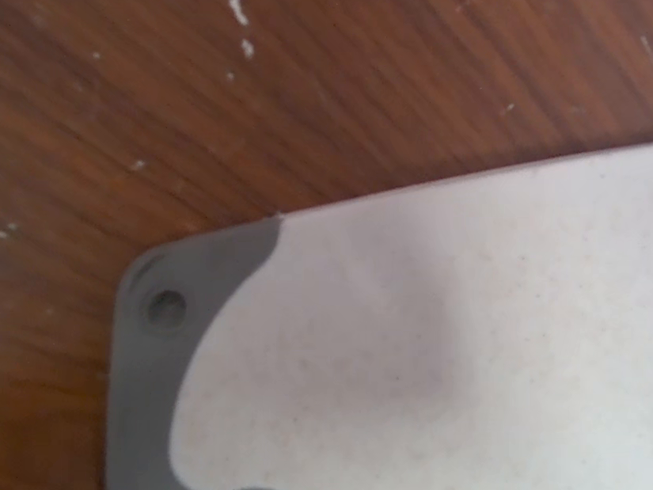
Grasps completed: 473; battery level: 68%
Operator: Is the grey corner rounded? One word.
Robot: Yes
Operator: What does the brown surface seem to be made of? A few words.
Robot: Wood or wood-look laminate
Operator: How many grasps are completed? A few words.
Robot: 473 grasps
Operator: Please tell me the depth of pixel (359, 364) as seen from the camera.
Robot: 0.114 m
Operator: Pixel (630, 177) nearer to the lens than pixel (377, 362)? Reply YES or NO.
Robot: NO
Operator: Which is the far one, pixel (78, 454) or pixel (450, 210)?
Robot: pixel (450, 210)
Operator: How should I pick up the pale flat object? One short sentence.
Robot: Grip it firmly by its edge and lift it slowly.
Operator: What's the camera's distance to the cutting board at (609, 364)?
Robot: 0.147 m
